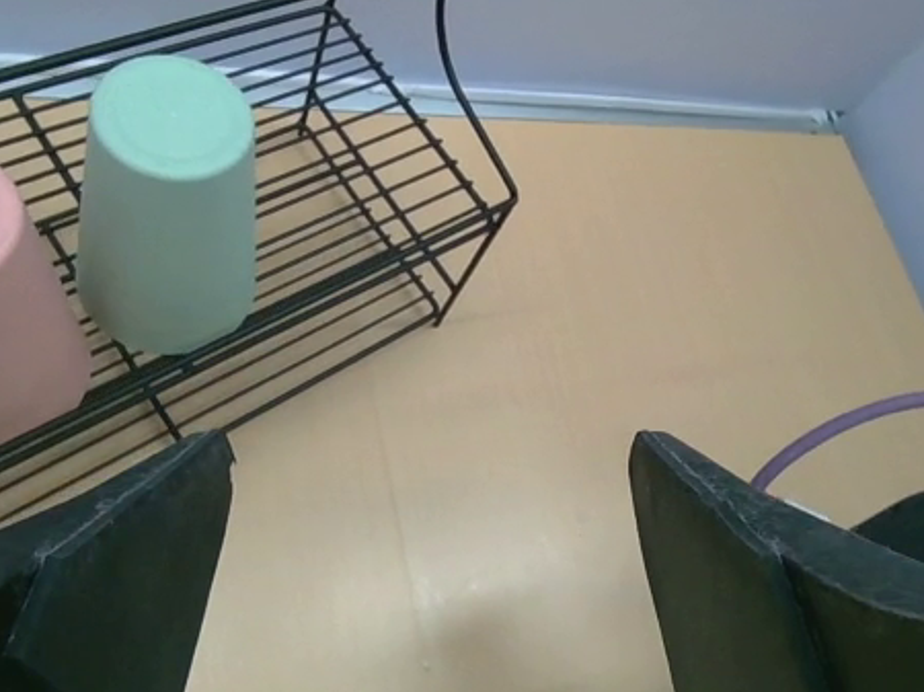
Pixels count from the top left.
### Which way does the sage green cup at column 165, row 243 need to move, left or right, to be horizontally centred in the photo?
Right

### Is the sage green cup less than 4 centimetres wide from edge to edge? Return a boolean.
False

